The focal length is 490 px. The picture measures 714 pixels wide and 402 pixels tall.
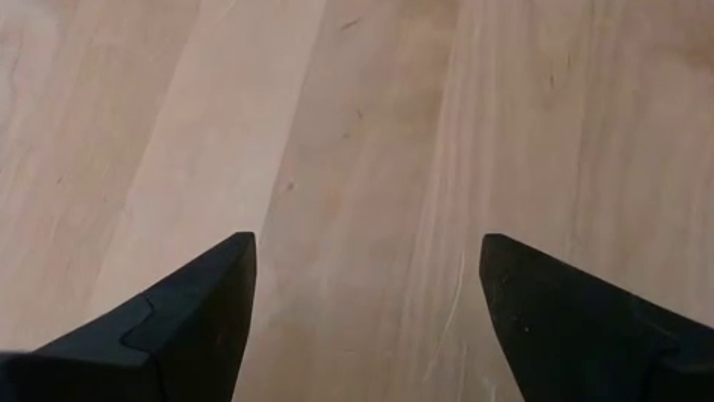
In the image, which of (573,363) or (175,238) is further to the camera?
(175,238)

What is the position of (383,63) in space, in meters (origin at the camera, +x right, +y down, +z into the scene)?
(0.009, -0.048, 0.171)

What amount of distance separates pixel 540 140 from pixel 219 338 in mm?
125

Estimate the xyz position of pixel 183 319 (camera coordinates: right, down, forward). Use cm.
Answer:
(-2.4, 1.7, 6.7)

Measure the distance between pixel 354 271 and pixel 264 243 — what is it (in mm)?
30

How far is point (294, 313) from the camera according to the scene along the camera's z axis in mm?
148

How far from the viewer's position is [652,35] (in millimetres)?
175

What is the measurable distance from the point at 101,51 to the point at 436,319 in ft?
0.492

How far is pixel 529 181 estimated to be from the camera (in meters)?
0.160

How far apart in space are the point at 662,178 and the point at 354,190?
0.098m

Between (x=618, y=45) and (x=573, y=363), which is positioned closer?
(x=573, y=363)

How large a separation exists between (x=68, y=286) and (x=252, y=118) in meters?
0.080

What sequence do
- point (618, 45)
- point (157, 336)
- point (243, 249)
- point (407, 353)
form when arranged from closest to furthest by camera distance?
point (157, 336) < point (243, 249) < point (407, 353) < point (618, 45)

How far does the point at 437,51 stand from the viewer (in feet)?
0.565

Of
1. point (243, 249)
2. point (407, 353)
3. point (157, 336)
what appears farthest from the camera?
point (407, 353)

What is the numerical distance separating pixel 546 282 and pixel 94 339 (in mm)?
69

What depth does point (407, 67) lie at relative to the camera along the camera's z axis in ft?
0.560

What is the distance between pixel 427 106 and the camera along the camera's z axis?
0.547ft

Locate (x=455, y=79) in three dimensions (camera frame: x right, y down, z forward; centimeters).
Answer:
(3.4, -4.2, 17.0)

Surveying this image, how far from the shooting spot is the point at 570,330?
78mm

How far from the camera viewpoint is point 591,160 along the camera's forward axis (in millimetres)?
162

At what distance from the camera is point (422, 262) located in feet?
0.500

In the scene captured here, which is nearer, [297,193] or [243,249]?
[243,249]
